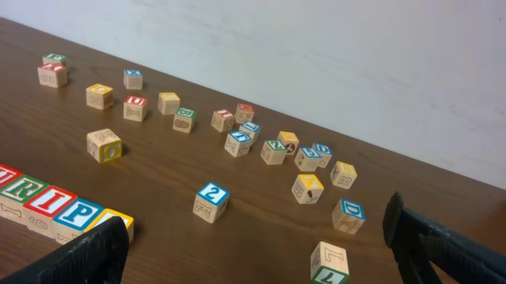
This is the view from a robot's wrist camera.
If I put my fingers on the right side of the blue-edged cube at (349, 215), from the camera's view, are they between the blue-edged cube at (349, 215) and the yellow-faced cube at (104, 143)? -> No.
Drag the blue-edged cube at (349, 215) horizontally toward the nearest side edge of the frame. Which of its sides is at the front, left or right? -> Right.
